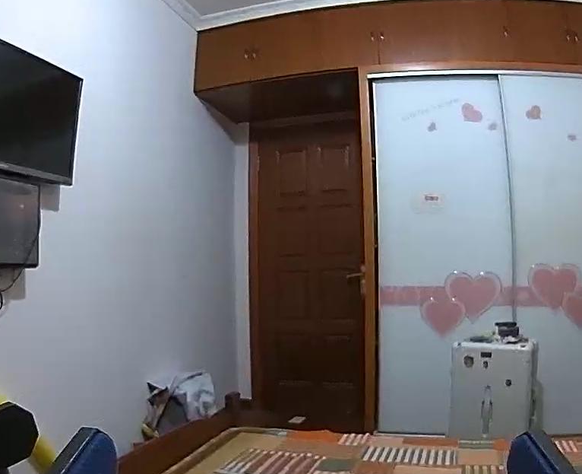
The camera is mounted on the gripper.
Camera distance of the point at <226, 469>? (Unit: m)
1.220 metres.
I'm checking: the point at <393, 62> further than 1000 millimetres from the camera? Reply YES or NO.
YES.
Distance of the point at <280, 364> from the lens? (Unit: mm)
3086 millimetres.
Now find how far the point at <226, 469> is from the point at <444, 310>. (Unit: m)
1.434 metres.
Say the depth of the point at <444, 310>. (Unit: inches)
88.4 inches.
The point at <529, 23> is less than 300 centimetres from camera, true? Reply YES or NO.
YES.
